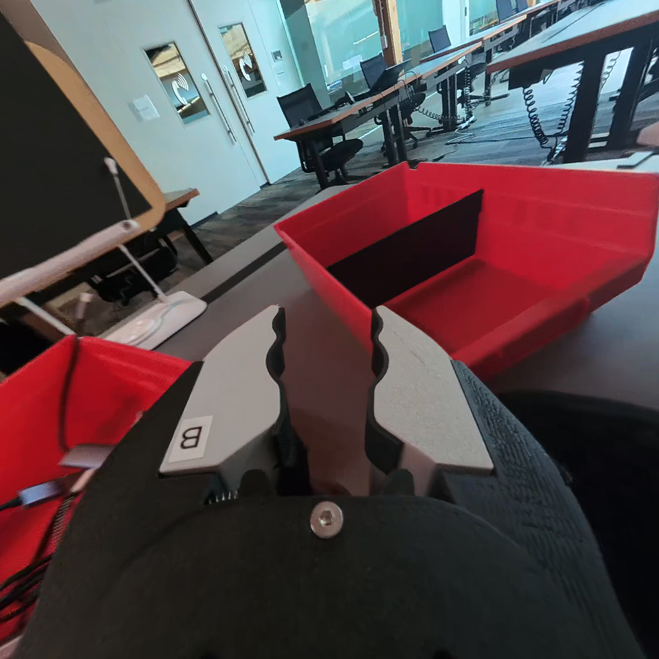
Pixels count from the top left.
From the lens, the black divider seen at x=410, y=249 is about 29.4cm away.
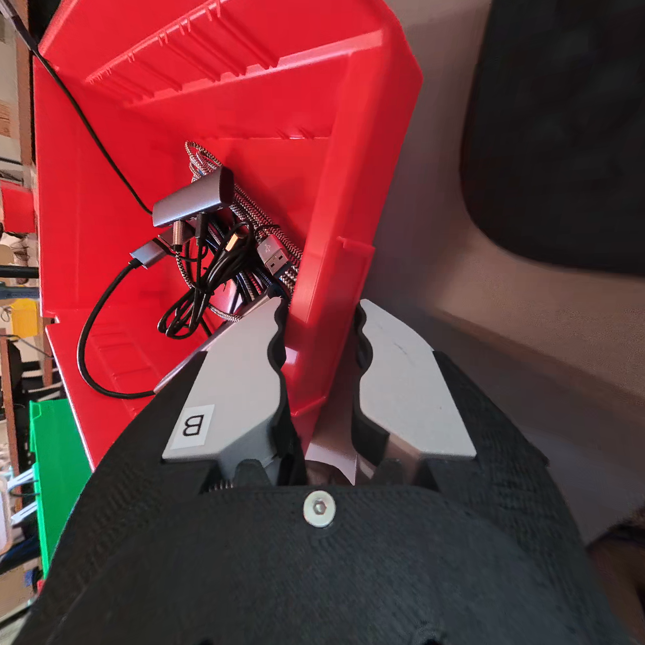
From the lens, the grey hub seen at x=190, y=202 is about 17.9cm away.
